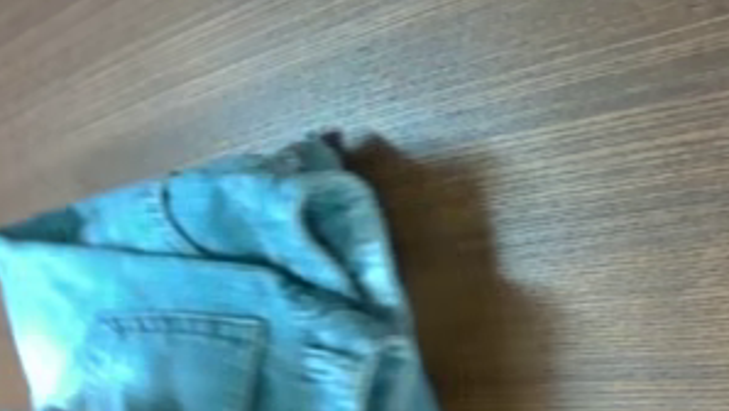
Guess how far pixel (566,353) is from the lens.
0.305 m

How far would I have to move to get from pixel (341,343) to pixel (566,353) in a straight line?
0.091 m

Depth check: is pixel (294,133) in front of pixel (651,223) from the camera's point of view? (Y/N)
N

is pixel (81,196) further away than 0.23 m from cam
(Y/N)
Y

Find the distance between pixel (341,343) and the camera.
0.278 m

